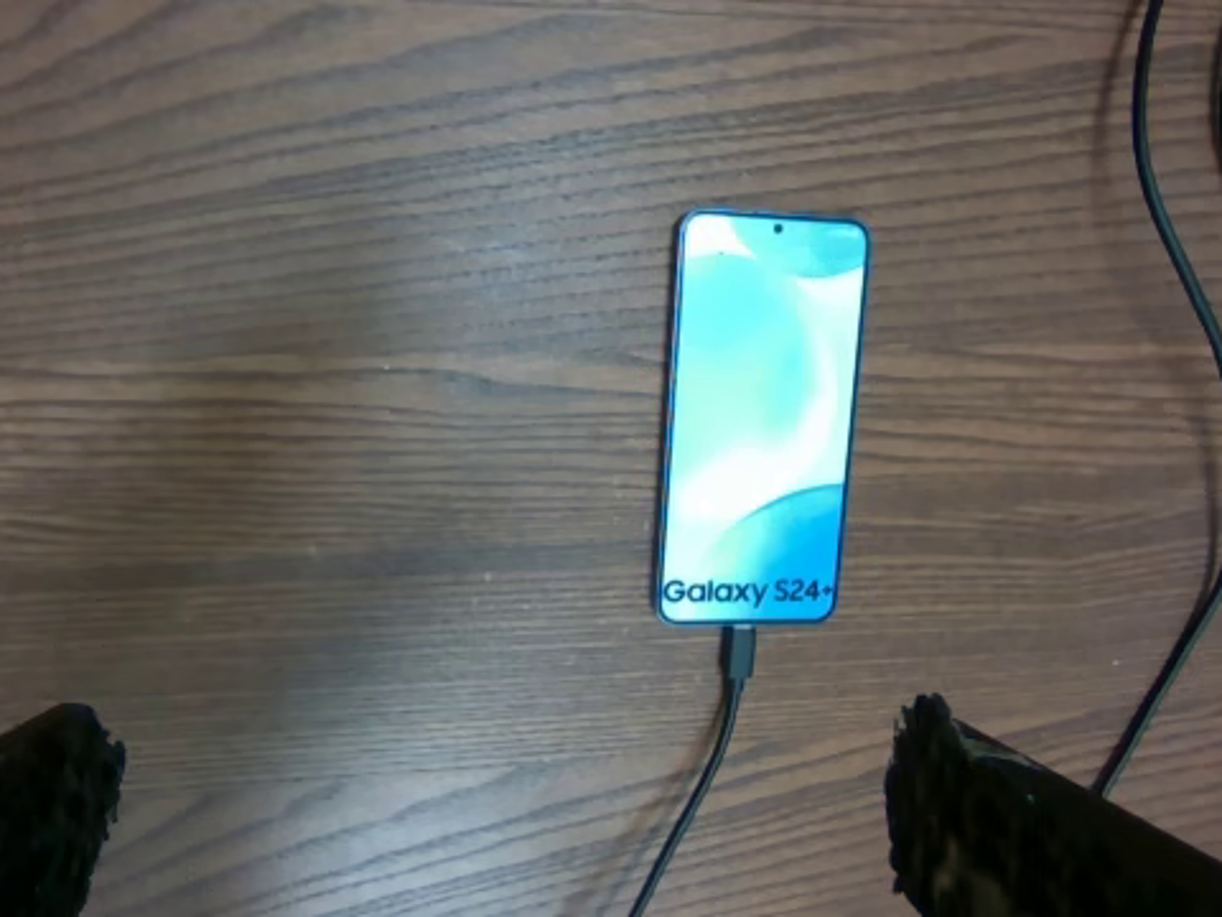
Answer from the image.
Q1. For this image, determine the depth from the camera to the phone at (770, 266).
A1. Approximately 30.8cm.

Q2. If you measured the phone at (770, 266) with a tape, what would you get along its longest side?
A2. I'd guess 15.6cm.

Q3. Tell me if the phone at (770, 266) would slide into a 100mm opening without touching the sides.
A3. yep

